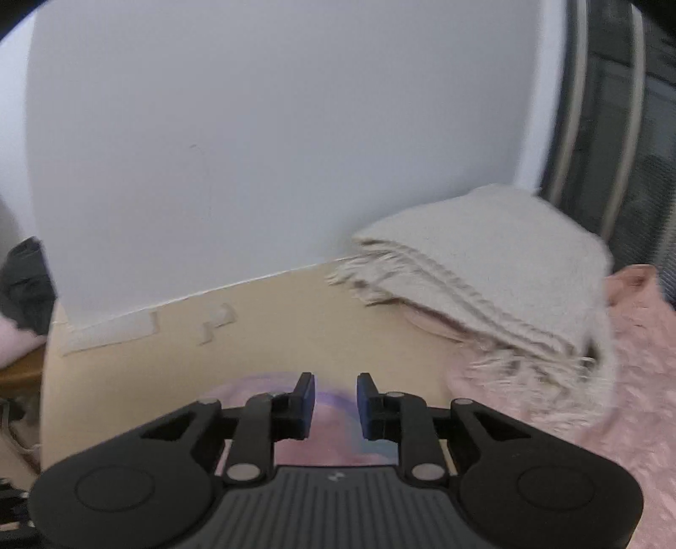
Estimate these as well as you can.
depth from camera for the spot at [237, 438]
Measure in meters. 0.067 meters
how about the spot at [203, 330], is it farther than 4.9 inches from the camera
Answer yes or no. Yes
